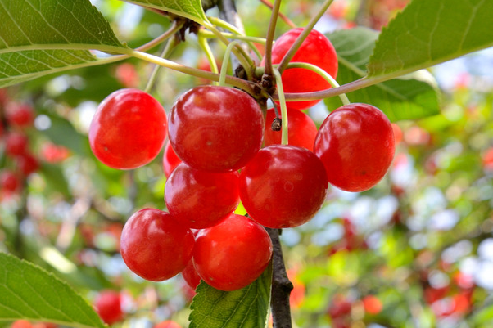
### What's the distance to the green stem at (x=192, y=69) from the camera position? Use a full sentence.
The range from the camera to the green stem at (x=192, y=69) is 15.7 cm.

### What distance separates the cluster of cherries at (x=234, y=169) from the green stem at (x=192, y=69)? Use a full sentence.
The cluster of cherries at (x=234, y=169) and the green stem at (x=192, y=69) sit about 2.7 cm from each other.

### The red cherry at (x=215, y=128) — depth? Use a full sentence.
The red cherry at (x=215, y=128) appears at a camera distance of 13.8 cm.

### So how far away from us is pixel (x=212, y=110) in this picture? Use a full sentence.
Pixel (x=212, y=110) has a depth from the camera of 13.9 cm.

